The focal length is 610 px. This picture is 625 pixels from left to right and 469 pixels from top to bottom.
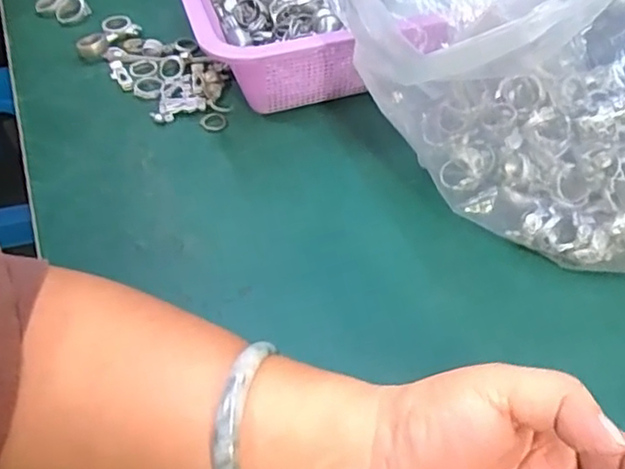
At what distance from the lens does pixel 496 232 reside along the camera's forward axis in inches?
15.12

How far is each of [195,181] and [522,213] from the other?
222 millimetres

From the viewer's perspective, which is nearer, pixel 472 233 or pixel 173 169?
pixel 472 233

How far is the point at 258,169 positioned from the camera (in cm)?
43.7

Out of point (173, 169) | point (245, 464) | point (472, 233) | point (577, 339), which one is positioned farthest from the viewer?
point (173, 169)

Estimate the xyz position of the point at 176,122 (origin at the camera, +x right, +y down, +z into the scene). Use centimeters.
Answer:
(-10.3, -8.8, 46.9)

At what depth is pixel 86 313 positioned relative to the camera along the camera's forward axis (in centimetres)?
29.1

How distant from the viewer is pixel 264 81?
0.420 meters

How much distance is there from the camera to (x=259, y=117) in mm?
468

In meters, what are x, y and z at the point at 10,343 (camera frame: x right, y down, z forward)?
(-0.124, 0.043, 0.269)

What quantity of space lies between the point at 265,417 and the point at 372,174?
0.216 m

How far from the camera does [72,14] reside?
0.558 m

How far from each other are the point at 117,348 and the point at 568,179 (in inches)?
10.85

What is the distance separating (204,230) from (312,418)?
186mm

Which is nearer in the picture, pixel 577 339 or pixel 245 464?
pixel 245 464

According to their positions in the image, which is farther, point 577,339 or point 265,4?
point 265,4

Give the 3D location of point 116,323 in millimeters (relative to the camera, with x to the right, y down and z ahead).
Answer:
(-87, 38, 286)

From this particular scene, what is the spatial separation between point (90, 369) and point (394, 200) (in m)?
0.223

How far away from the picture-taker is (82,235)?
407 mm

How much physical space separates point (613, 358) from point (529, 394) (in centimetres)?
13.6

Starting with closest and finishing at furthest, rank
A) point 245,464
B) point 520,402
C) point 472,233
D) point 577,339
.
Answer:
1. point 520,402
2. point 245,464
3. point 577,339
4. point 472,233

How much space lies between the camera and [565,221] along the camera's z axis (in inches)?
14.42

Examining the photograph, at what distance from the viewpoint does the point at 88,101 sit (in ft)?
1.608
